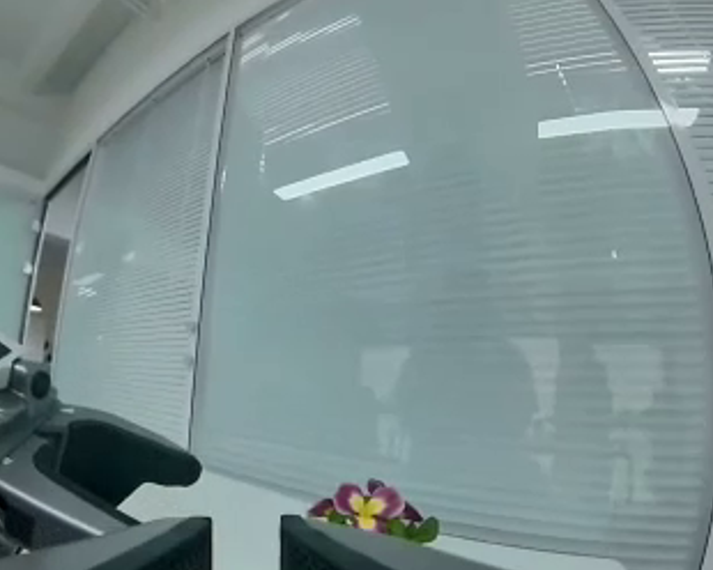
Seen from the camera, the spot at pixel <141, 157> lies at a depth of 125.2 centimeters.
Relative to the camera, the spot at pixel <118, 283> sits at a depth of 109.1 centimeters.
Seen from the camera, the spot at pixel <566, 288> lies at a depth of 56.4 centimeters.
Depth comparison of the spot at pixel <37, 378> and the spot at pixel <86, 497>: the farther is the spot at pixel <37, 378>.
Along the camera's viewing axis, the spot at pixel <217, 194> is 96.1 centimeters out.
